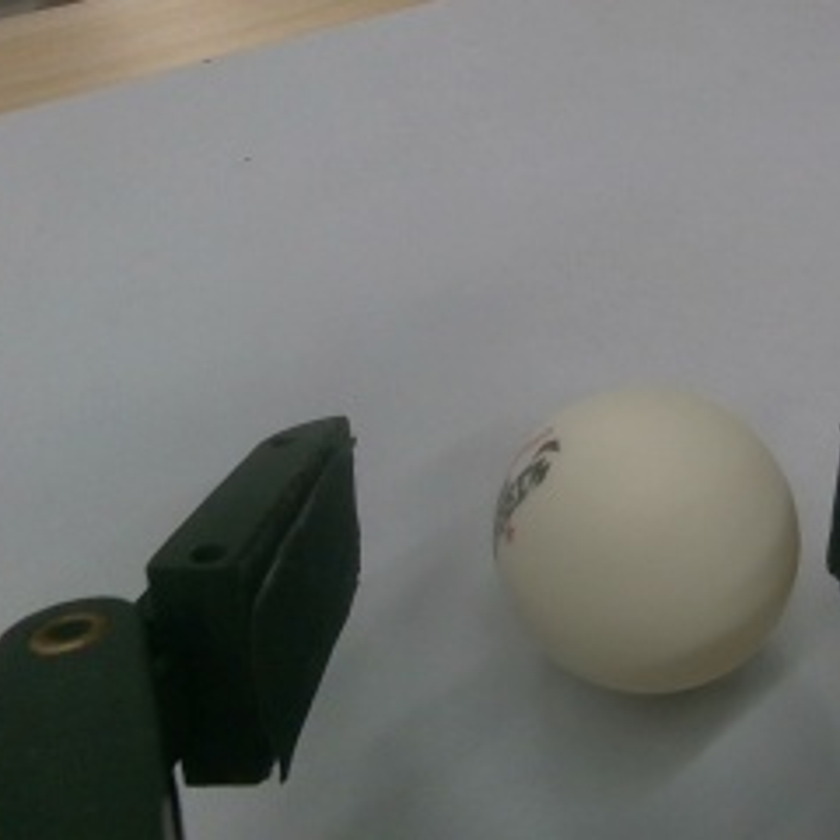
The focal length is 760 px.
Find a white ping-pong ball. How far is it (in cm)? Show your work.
Location: (645, 533)
Edges: (577, 403), (723, 677)
Size in pixels = sqrt((723 - 577)**2 + (677 - 403)**2) = 310 px
Real size ~ 3.3 cm
Depth = focal length * real size / size in pixels = 760 * 3.3 / 310 = 8.1 cm
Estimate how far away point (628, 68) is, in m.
0.207
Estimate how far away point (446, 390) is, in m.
0.141
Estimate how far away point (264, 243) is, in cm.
16.3
